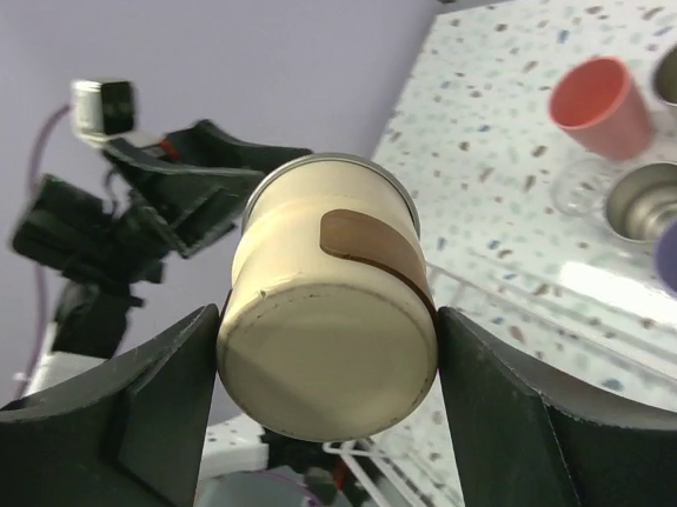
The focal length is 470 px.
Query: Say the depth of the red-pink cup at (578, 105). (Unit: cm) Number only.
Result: 50.2
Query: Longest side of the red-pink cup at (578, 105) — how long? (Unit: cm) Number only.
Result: 11.2
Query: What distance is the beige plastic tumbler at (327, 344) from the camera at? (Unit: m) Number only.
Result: 0.125
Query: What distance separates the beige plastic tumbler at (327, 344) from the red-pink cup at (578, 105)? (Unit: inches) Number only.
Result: 19.8
